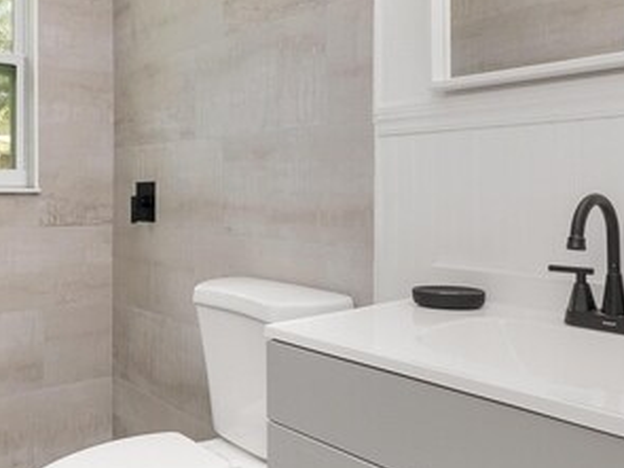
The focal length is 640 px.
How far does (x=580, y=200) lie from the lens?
3.84 ft

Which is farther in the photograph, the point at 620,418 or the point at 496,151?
the point at 496,151

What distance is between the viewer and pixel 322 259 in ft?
5.34

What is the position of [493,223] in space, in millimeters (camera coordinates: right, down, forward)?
(356, -24, 1295)

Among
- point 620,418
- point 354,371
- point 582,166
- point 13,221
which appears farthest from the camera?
point 13,221

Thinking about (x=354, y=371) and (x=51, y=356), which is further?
(x=51, y=356)

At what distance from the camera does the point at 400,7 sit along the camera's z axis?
4.69ft

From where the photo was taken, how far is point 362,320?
3.83 ft

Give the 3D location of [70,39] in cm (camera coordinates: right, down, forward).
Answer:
(-93, -75, 233)

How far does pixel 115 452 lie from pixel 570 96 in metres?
1.24

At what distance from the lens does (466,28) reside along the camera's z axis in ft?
4.32

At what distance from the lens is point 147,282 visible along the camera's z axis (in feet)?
7.50

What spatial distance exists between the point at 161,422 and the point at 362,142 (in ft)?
4.26

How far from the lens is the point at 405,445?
0.89 m

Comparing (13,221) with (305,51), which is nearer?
(305,51)

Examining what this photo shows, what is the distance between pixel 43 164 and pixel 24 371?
77 centimetres

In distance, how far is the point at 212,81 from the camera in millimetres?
1936

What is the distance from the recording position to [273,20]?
5.66 feet

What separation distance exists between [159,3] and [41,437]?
1.65 m

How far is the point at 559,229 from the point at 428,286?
0.91 ft

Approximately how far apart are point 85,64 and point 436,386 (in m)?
2.03

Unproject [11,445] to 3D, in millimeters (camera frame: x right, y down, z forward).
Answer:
(-1102, 769, 2289)

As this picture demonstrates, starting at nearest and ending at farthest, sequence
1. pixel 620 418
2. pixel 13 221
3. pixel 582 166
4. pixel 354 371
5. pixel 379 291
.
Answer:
pixel 620 418, pixel 354 371, pixel 582 166, pixel 379 291, pixel 13 221
